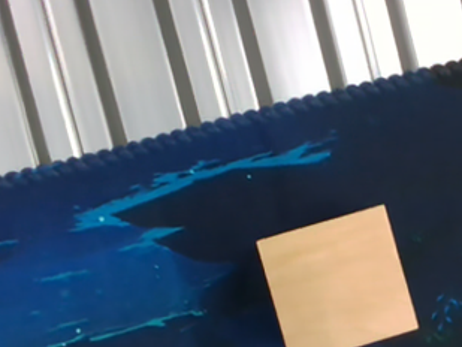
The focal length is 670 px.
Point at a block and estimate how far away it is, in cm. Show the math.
Location: (331, 262)
Edges: (273, 303), (401, 267)
Apparent size = sqrt((401 - 273)^2 + (303 - 267)^2) = 133 px
Real size: about 6.0 cm
Depth = focal length * real size / apparent size = 670 * 6.0 / 133 = 30.2 cm
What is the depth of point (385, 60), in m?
0.366
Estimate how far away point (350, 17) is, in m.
0.365
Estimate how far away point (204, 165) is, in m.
0.360
